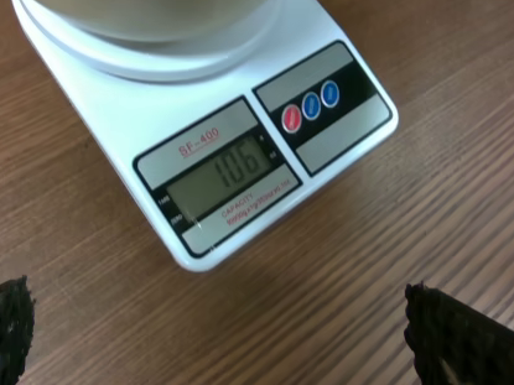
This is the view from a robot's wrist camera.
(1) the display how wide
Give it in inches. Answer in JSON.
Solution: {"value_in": 0.8}
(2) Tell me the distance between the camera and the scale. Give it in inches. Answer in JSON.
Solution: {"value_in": 8.1}
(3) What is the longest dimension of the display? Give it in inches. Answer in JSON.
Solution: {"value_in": 2.0}
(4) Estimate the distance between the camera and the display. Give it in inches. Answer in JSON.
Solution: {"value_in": 7.9}
